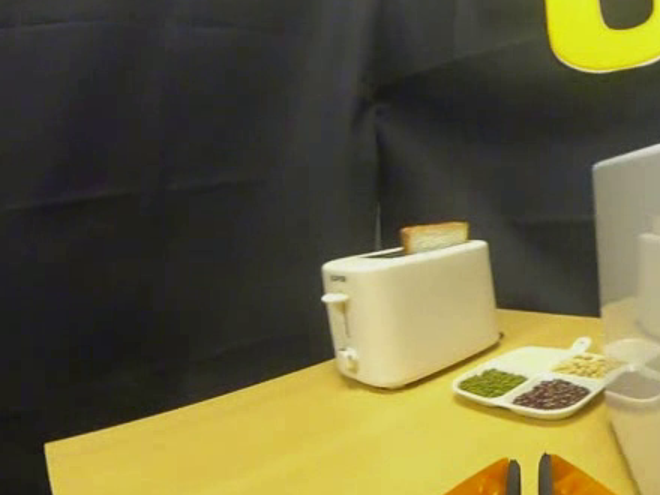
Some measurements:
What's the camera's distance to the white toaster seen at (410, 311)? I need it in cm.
~53 cm.
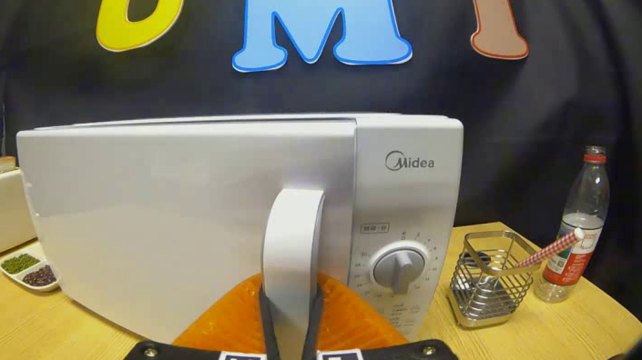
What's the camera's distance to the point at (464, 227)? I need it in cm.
~56 cm.
